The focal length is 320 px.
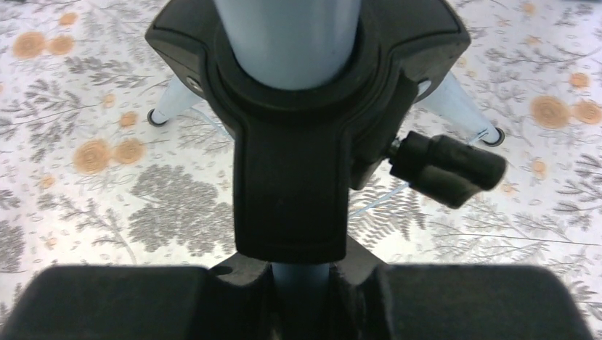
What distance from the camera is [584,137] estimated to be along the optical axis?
0.32 metres

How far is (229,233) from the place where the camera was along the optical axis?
12.19 inches

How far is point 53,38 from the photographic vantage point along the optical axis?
0.39 meters

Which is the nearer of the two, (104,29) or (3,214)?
(3,214)

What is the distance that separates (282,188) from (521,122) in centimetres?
36.3

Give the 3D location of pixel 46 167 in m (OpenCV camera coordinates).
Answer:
(-0.275, -0.003, 0.341)

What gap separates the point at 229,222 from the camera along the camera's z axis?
12.32 inches

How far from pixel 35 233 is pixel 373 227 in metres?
0.34

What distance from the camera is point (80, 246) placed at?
12.34 inches

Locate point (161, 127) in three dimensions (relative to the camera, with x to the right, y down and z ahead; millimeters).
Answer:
(-153, -47, 348)

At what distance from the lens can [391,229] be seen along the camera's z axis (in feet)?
1.00

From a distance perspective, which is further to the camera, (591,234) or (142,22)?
(142,22)

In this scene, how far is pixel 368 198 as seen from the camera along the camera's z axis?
1.031 ft

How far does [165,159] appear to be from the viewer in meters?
0.34

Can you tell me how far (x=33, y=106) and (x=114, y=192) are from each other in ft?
0.51

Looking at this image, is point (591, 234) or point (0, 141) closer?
point (591, 234)

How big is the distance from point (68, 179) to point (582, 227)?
0.52 metres
